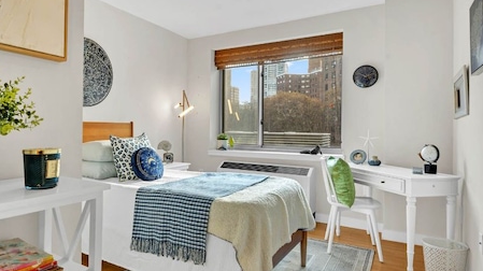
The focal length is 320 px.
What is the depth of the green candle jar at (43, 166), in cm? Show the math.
Edge pixels: (41, 148), (41, 189)
True size ≈ 12.5 cm
Apparent size = 189 − 148 = 41 px
Depth = focal length × true size / apparent size = 320 × 12.5 / 41 = 97.6 cm
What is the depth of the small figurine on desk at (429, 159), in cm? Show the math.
Edge pixels: (429, 144), (429, 174)
True size ≈ 26.2 cm
Apparent size = 174 − 144 = 30 px
Depth = focal length × true size / apparent size = 320 × 26.2 / 30 = 279.5 cm
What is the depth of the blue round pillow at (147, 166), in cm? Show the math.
Edge pixels: (147, 146), (147, 181)
True size ≈ 30.0 cm
Apparent size = 181 − 146 = 35 px
Depth = focal length × true size / apparent size = 320 × 30.0 / 35 = 274.3 cm
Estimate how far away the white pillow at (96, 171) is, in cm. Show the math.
Edge pixels: (81, 170), (116, 171)
True size ≈ 31.3 cm
Apparent size = √((116 − 81)² + (171 − 170)²) = 35 px
Depth = focal length × true size / apparent size = 320 × 31.3 / 35 = 286.2 cm
